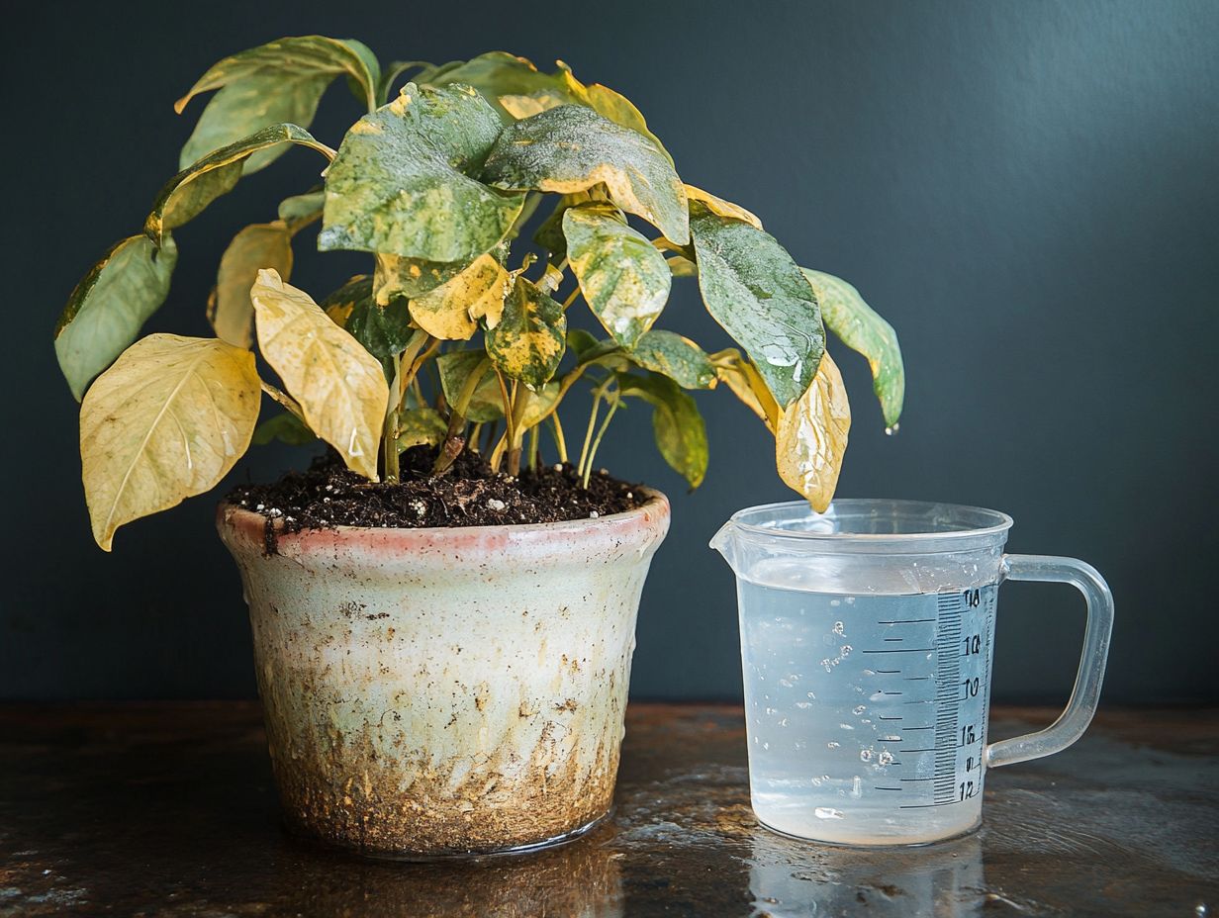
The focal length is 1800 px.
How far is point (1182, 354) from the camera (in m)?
0.830
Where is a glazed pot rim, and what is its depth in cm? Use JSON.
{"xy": [457, 536], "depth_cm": 60.8}
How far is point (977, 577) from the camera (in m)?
0.645
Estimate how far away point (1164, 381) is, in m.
0.832
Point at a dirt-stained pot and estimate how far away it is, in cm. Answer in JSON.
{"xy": [444, 675], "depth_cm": 62.3}
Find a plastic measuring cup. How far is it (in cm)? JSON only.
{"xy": [887, 665], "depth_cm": 63.1}
